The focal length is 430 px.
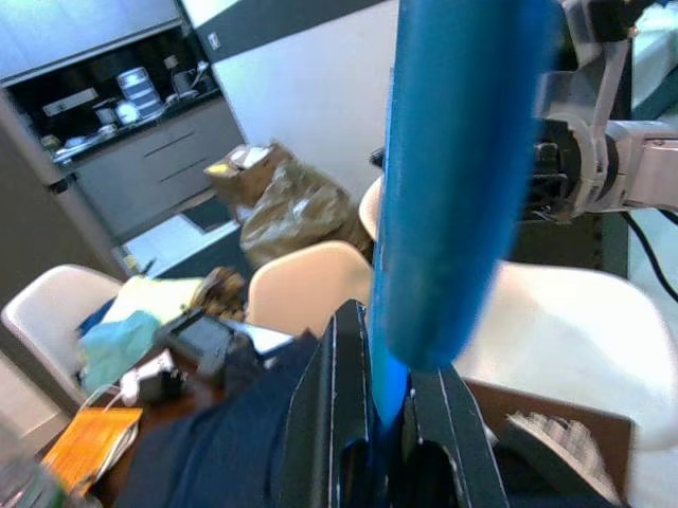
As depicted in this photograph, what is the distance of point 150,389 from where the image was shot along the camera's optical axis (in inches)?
21.96

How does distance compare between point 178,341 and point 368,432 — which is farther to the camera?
point 178,341

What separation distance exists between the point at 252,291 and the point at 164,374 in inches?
12.03

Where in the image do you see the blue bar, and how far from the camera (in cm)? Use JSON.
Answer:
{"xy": [456, 179], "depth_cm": 4.4}

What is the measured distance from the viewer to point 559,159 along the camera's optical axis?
272mm

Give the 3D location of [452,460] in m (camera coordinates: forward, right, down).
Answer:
(0.064, 0.016, 0.031)

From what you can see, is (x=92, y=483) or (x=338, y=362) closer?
(x=338, y=362)

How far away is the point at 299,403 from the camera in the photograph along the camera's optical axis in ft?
0.252

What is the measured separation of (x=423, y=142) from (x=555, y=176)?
261 mm

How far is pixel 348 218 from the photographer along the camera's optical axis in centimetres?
103.8

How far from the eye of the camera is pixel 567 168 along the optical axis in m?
0.272

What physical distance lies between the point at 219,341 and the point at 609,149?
0.475 metres

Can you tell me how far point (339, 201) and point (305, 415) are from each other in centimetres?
98.4

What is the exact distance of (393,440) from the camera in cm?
7.3

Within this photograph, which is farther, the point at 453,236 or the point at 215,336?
the point at 215,336

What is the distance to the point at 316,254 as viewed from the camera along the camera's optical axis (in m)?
0.853

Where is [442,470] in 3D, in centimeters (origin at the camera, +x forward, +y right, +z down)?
(6.6, 1.5, 3.3)

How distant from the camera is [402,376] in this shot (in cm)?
7.2
